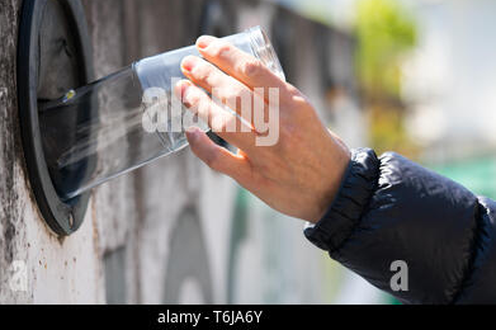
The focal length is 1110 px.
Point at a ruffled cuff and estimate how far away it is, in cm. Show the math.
Position in the image: (346, 202)
Opposite edges: (321, 248), (374, 152)
Size in pixels = √((374 - 321)² + (248 - 152)²) = 110 px
Real size ≈ 9.4 cm
Distance from the camera = focal length × real size / size in pixels = 1110 × 9.4 / 110 = 94.9 cm
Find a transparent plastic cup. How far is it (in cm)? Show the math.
Position in the image: (131, 116)
Opposite edges: (50, 164), (265, 34)
Size in pixels = √((265 - 50)² + (164 - 34)²) = 251 px
Real size ≈ 24.2 cm
Distance from the camera = focal length × real size / size in pixels = 1110 × 24.2 / 251 = 107.0 cm
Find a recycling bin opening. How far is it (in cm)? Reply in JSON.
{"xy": [94, 109], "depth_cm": 107.1}
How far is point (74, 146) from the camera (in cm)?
106.6
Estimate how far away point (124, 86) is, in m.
1.064
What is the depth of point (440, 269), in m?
0.945
